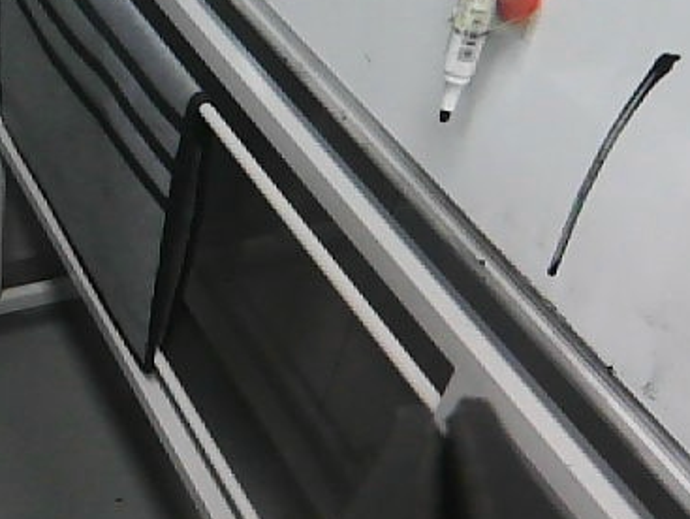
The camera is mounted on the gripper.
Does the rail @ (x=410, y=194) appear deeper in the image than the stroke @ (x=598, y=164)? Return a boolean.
True

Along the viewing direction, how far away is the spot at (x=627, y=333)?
36.5 centimetres

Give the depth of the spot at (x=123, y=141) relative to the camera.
75.7 centimetres

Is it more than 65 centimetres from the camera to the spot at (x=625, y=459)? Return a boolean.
False

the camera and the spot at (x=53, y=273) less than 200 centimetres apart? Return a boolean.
True

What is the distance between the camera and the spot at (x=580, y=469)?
40.3 centimetres

